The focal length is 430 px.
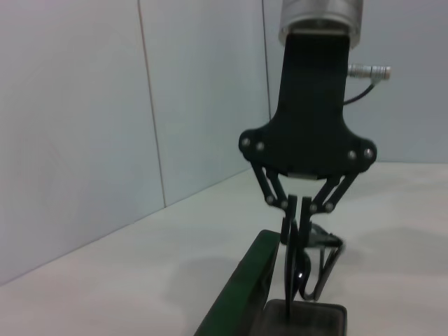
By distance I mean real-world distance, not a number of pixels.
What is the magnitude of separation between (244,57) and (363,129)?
0.935 feet

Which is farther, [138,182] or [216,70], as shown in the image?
[216,70]

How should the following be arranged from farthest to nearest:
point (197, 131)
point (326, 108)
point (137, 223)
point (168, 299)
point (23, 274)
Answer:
point (197, 131), point (137, 223), point (23, 274), point (168, 299), point (326, 108)

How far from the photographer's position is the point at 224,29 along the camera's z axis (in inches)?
31.74

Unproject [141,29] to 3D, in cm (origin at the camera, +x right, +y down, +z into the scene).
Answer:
(-11.3, -20.6, 62.5)

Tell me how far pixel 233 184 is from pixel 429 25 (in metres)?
0.453

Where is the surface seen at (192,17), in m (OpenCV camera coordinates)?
(-0.045, -0.257, 0.724)

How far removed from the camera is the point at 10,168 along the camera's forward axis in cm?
47.1

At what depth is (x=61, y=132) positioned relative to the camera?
52.3cm

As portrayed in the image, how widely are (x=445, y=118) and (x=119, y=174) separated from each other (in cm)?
60.0

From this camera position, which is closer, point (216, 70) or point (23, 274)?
point (23, 274)

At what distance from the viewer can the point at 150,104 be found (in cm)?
65.0

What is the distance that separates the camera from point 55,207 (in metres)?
0.522

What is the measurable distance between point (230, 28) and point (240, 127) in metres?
0.193

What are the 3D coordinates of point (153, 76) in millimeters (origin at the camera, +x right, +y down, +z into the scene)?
(-100, -144, 651)

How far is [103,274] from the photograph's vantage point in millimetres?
482

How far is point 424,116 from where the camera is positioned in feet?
2.672

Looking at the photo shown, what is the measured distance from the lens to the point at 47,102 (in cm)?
50.4

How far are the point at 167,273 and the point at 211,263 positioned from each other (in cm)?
5.1

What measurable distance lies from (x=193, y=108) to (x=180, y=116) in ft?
0.127

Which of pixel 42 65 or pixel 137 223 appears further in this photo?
pixel 137 223

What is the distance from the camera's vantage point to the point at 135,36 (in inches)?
24.21

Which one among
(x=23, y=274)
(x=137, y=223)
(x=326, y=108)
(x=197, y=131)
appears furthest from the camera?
(x=197, y=131)
